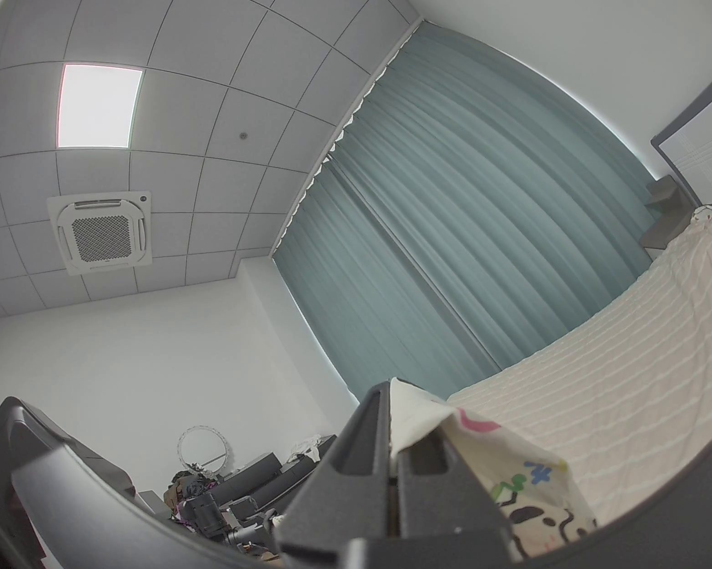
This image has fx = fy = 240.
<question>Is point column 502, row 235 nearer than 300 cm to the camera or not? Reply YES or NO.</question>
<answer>YES</answer>
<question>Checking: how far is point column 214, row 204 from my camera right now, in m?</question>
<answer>2.085 m</answer>
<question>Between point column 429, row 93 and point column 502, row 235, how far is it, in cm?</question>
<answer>128.6 cm</answer>
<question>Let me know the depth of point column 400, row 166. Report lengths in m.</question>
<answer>1.792 m</answer>
